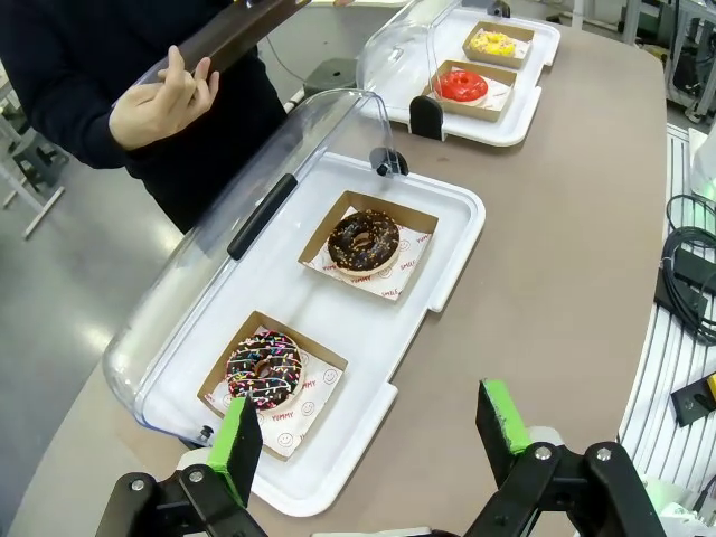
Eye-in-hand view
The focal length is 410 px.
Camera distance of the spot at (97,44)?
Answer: 43.1cm.
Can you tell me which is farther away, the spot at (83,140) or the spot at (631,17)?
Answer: The spot at (631,17).
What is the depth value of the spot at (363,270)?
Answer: 49.1cm.
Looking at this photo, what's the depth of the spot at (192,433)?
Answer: 42.5cm.
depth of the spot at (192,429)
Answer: 43.5cm.
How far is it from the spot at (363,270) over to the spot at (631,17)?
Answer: 219.7cm.
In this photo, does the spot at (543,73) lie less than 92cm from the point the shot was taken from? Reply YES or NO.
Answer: YES.
